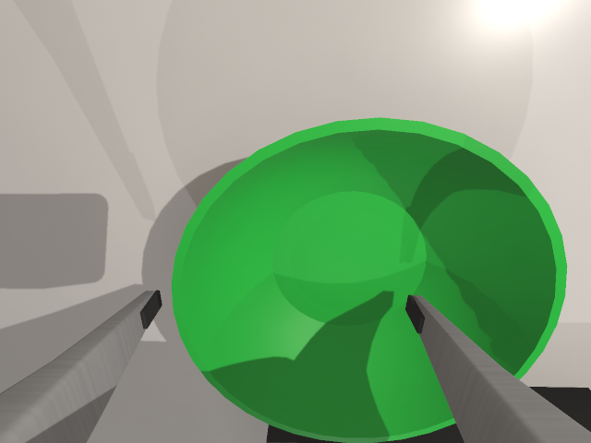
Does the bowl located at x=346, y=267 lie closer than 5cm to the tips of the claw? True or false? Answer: true
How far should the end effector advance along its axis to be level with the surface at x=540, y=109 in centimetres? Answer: 1.4cm
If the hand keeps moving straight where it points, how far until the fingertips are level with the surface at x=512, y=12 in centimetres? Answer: 1.5cm
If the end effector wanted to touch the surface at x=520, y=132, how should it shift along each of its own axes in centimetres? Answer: right 9.0cm, up 6.6cm, forward 1.4cm
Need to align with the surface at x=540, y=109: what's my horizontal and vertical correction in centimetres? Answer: right 9.5cm, up 7.4cm
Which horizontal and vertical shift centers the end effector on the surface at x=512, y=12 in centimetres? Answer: right 7.7cm, up 10.4cm
